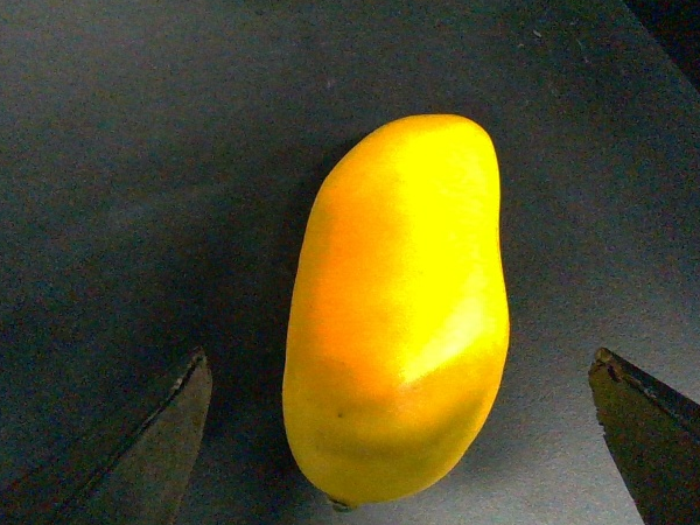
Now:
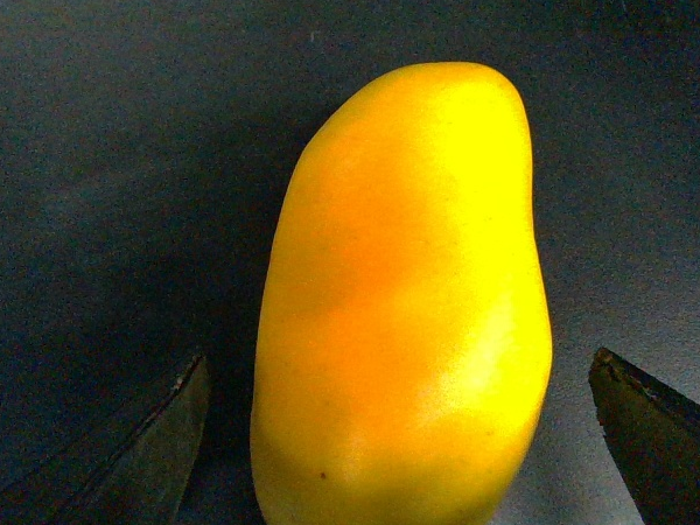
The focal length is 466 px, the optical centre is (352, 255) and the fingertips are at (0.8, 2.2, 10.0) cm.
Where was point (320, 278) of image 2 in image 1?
[335, 280]
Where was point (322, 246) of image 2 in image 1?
[337, 256]
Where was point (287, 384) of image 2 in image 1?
[311, 354]
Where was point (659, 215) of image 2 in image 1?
[611, 233]
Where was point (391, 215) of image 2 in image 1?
[389, 233]
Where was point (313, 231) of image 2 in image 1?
[330, 245]
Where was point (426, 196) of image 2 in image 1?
[415, 219]
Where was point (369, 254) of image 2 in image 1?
[372, 262]
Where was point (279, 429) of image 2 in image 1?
[305, 385]
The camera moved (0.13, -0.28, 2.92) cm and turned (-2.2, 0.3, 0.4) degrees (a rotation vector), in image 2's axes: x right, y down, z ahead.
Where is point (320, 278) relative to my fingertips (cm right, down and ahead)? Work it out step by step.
Same point in image 1: (335, 280)
Lens distortion: small
With the camera's turn undone = (335, 280) rotated by (2.2, -0.3, -0.4) degrees = (333, 262)
Shift in y = 262 - 278 = -16 px
Pixels from centre = 262 - 255 = 7 px
Depth = (focal length × move down - pixels from centre × move ahead) / shift = (466 × (-0.28) - 7 × 2.92) / (-16) = (-130.48 - 20.44) / (-16) = -150.92 / (-16) = 9.4 cm
Right of the camera = (x - centre x) × depth / focal length = (320 - 352) × 9.4 / 466 = -0.6 cm
Down from the camera = (y - centre y) × depth / focal length = (278 - 255) × 9.4 / 466 = 0.5 cm
Offset = (right, down, depth) - fingertips = (-0.6, 0.5, 9.4) - (0.8, 2.2, 10.0) = (-1.4, -1.7, -0.6) cm
If I closed now, would that point be between the fingertips? no
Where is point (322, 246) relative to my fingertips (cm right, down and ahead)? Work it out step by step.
Same point in image 1: (337, 256)
Lens distortion: small
With the camera's turn undone = (337, 256) rotated by (2.2, -0.3, -0.4) degrees = (334, 238)
Shift in x = 334 - 322 = 12 px
Pixels from centre = 334 - 352 = -18 px
Depth = (focal length × move right - pixels from centre × move ahead) / shift = (466 × 0.13 - (-18) × 2.92) / 12 = (60.58 - (-52.56)) / 12 = 113.14 / 12 = 9.4 cm
Right of the camera = (x - centre x) × depth / focal length = (322 - 352) × 9.4 / 466 = -0.6 cm
Down from the camera = (y - centre y) × depth / focal length = (246 - 255) × 9.4 / 466 = -0.2 cm
Offset = (right, down, depth) - fingertips = (-0.6, -0.2, 9.4) - (0.8, 2.2, 10.0) = (-1.4, -2.4, -0.6) cm
If I closed now, would that point be between the fingertips? no
